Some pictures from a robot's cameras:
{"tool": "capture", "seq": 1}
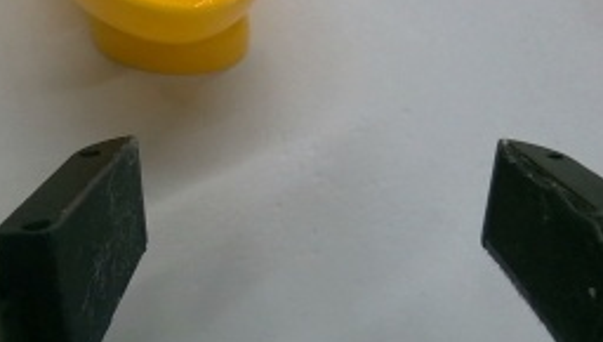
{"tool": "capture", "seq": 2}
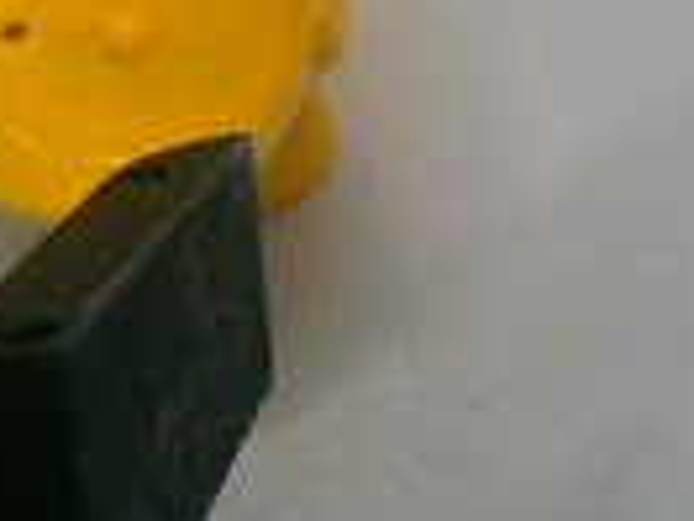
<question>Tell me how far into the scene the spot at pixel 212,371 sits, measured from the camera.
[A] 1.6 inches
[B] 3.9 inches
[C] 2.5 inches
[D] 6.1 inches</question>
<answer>B</answer>
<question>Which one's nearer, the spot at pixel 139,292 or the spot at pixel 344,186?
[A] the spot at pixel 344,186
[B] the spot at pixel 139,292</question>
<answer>B</answer>
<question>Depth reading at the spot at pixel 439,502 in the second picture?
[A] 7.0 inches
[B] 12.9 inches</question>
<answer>A</answer>
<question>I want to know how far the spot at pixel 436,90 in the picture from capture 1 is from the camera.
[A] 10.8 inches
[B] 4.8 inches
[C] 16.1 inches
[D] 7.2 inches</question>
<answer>D</answer>
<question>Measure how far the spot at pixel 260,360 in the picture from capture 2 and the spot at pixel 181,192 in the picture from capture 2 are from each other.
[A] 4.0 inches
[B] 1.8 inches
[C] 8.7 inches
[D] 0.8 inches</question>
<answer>D</answer>
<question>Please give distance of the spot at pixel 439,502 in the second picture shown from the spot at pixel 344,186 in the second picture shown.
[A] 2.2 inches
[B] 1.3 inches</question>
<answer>A</answer>
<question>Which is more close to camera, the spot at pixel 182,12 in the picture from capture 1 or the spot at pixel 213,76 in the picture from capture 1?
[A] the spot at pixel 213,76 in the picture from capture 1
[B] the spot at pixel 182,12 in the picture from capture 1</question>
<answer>B</answer>
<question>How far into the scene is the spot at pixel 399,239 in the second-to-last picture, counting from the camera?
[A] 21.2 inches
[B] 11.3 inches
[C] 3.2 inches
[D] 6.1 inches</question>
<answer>D</answer>
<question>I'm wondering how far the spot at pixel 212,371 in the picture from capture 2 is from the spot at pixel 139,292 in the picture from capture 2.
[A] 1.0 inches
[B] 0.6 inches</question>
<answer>B</answer>
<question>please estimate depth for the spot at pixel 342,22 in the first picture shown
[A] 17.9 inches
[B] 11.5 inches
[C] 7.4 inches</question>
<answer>C</answer>
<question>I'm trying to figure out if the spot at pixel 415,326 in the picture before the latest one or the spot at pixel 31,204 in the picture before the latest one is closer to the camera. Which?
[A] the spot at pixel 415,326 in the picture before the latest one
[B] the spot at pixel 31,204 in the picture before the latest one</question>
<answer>B</answer>
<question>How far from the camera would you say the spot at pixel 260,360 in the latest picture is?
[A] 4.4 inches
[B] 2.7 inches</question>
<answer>A</answer>
